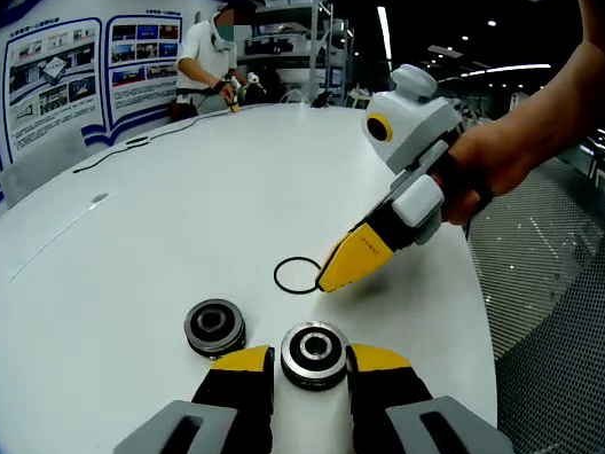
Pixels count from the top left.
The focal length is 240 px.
Next: pixel (155, 360) or pixel (194, 174), which is closer to the camera?
pixel (155, 360)
Next: pixel (316, 296) or pixel (275, 221), which is closer to the camera?
pixel (316, 296)
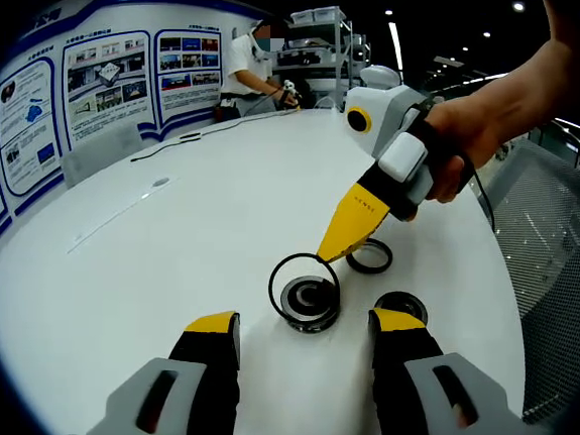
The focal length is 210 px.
Next: pixel (465, 336) or pixel (290, 170), which is closer to the camera?
pixel (465, 336)
Next: pixel (205, 189) or pixel (190, 91), which is closer to the camera?
pixel (205, 189)
